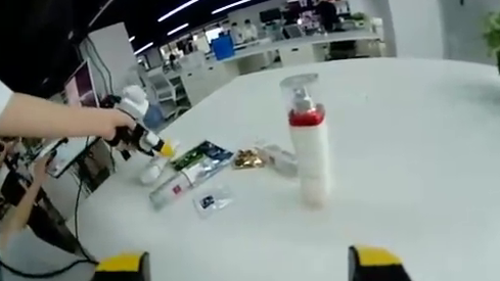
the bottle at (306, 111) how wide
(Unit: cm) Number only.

4.1

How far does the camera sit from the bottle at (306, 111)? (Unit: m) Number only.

0.217

